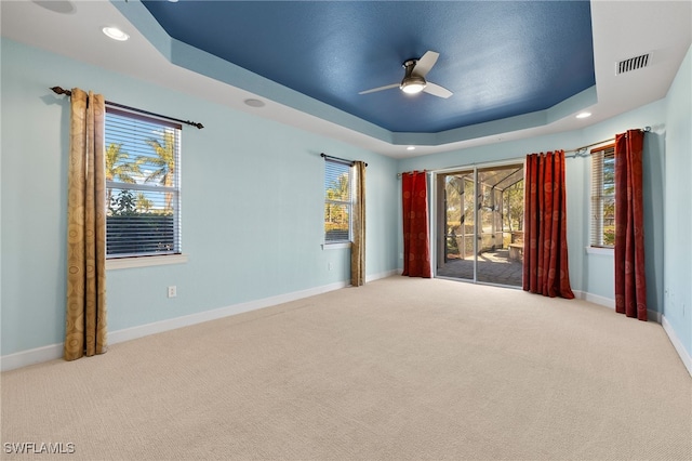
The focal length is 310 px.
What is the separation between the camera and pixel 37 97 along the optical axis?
252 cm

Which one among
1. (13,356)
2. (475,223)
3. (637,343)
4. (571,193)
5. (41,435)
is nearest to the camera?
(41,435)

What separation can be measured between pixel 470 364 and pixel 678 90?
3.14 m

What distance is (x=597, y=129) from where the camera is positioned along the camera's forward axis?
4340 mm

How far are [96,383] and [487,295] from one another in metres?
4.73

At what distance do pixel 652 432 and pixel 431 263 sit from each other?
4.74 metres

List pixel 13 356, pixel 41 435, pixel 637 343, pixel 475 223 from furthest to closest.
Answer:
pixel 475 223, pixel 637 343, pixel 13 356, pixel 41 435

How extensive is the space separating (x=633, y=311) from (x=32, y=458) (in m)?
5.39

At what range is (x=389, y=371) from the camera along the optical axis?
7.76 ft

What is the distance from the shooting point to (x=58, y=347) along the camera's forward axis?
2607mm

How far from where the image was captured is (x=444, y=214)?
6750 mm

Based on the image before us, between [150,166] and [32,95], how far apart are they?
3.13 feet

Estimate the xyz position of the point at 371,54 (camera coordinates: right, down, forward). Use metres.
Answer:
(0.25, -1.70, 3.01)

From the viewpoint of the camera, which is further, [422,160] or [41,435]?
[422,160]

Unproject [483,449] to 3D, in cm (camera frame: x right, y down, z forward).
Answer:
(69, 110, 155)

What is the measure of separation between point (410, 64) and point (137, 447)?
355 centimetres

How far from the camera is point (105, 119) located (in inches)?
114

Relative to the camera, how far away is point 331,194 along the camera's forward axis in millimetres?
5320

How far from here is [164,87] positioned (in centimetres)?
324

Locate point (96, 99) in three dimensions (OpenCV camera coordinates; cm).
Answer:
(-216, -114, 270)

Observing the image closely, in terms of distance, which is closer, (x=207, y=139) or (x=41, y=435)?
(x=41, y=435)

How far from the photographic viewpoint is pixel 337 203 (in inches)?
214
